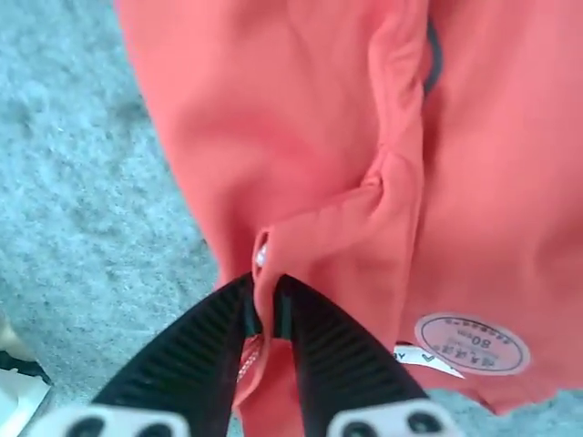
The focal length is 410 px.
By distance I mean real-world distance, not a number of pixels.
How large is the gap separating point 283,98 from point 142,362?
7.6 cm

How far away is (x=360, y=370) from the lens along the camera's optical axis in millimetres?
91

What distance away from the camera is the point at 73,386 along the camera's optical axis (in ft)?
0.762

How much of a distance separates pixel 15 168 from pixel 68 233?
33 millimetres

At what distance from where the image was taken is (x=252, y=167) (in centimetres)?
12.7

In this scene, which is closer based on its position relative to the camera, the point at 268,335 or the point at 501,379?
the point at 268,335

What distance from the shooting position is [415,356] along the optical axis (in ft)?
0.523

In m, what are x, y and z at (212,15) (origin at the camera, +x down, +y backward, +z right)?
(-0.052, -0.108, -0.019)

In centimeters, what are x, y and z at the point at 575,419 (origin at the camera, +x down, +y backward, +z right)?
(9.7, -19.4, 13.7)

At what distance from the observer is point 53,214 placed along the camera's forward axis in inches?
6.81

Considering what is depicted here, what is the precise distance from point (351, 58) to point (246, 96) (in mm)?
30

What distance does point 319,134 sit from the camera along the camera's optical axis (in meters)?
0.120

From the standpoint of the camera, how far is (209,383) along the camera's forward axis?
88 millimetres

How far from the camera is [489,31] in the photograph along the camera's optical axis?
0.102 m

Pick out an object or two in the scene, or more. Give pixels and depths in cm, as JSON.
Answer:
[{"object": "red shirt", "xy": [301, 108], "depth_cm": 11.7}, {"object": "round printed label", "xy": [474, 343], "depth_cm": 15.1}]

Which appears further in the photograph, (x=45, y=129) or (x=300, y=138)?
(x=45, y=129)

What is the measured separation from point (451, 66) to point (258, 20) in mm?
51
